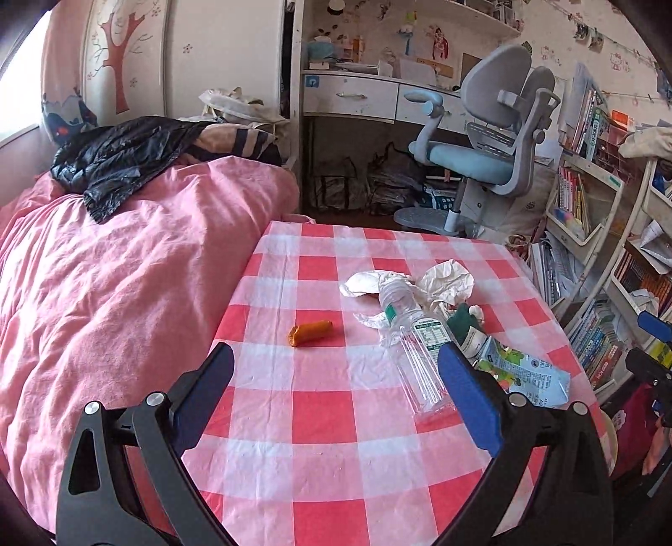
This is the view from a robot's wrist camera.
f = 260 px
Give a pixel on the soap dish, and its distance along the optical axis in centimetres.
I don't see the soap dish anywhere in the frame.

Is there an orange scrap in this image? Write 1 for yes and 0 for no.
1

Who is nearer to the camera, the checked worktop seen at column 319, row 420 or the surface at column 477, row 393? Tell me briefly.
It looks like the surface at column 477, row 393 is nearer.

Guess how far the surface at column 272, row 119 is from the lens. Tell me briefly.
Maybe 83.9 cm.

